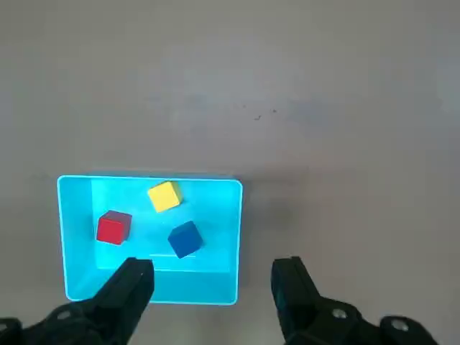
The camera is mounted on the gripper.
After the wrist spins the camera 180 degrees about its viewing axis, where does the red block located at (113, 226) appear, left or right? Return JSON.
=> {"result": "right"}
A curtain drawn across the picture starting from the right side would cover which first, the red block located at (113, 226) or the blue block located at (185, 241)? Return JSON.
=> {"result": "the blue block"}
